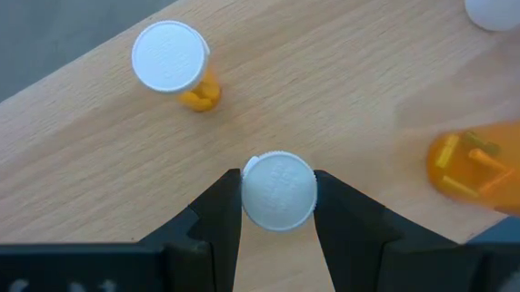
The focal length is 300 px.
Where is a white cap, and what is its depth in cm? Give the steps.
Location: (170, 53)
Opposite edges: (133, 45), (205, 69)
Apparent span = sqrt((205 - 133)^2 + (69 - 45)^2) = 76 px
Physical span: about 2.6 cm
Distance from the camera = focal length * physical span / apparent span = 300 * 2.6 / 76 = 10.3 cm
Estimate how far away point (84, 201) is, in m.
0.159
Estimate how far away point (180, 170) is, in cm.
15.9
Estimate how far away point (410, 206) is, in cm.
15.3
